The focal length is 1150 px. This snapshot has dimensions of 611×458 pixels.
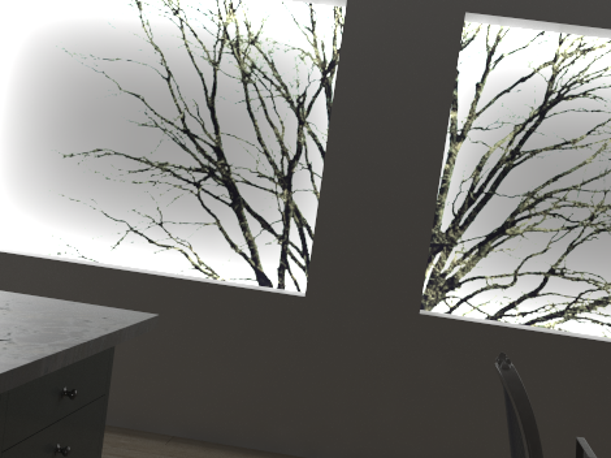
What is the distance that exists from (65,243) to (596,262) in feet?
8.05

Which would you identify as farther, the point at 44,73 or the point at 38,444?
the point at 44,73

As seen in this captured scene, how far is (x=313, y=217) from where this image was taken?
17.5ft

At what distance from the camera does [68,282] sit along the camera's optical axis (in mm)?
5036

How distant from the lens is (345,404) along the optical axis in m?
4.92

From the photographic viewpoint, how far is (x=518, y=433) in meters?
2.29

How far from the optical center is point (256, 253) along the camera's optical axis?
5.37m

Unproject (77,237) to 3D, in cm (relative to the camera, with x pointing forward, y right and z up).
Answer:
(545, -108, -4)

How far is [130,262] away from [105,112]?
706 millimetres

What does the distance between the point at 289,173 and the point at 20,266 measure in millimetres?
1288

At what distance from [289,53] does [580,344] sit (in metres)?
1.84

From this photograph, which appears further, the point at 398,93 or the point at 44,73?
the point at 44,73

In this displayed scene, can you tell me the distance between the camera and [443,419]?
192 inches

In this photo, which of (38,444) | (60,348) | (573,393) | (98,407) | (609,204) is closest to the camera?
(60,348)

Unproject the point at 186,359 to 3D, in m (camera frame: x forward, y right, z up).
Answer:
(4.99, -0.52, -0.57)

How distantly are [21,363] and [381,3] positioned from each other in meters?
3.18

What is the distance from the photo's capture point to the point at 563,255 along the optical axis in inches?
206

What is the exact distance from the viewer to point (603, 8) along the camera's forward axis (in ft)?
15.8

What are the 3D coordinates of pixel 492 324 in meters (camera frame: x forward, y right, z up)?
(4.86, 0.78, -0.40)

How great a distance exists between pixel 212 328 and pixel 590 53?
206cm

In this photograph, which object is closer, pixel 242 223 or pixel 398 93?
pixel 398 93

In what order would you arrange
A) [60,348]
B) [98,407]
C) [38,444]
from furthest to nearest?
[98,407], [38,444], [60,348]

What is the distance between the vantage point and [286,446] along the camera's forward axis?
4.95 meters
